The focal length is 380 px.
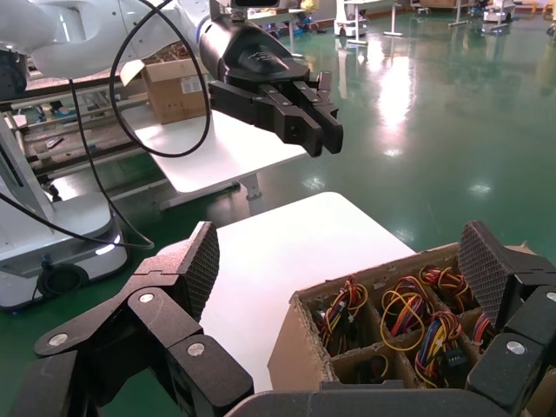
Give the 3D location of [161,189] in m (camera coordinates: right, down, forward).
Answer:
(-0.743, -0.119, 2.512)

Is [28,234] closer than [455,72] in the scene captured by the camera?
Yes

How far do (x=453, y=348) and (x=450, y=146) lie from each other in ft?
8.140

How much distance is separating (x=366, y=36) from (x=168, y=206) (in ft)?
15.671

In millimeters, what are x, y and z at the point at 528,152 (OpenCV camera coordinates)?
(1694, -380, 2406)

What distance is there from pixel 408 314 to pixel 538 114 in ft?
10.776

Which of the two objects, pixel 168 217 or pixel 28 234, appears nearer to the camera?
pixel 28 234

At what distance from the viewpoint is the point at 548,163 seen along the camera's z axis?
2257 millimetres

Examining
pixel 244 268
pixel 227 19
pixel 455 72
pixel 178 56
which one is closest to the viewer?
pixel 227 19

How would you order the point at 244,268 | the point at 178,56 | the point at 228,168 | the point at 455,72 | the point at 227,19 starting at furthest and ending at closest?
1. the point at 455,72
2. the point at 178,56
3. the point at 228,168
4. the point at 244,268
5. the point at 227,19

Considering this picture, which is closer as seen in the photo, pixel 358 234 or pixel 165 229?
pixel 358 234

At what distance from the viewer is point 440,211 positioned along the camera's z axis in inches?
78.31

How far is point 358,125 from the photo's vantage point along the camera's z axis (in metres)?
3.047

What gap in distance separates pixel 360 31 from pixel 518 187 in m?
4.525

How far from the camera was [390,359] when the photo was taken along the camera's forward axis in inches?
16.55

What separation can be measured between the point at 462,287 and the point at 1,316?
78.19 inches

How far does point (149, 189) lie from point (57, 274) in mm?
922

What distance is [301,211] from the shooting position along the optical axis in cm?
108.5

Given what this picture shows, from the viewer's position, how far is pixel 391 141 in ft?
9.024

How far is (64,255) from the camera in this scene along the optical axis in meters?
1.726

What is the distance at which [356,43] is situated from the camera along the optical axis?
5.415 metres

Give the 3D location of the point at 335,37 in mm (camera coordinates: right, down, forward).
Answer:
(904, -2652, 5834)

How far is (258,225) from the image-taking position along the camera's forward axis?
1.057 meters
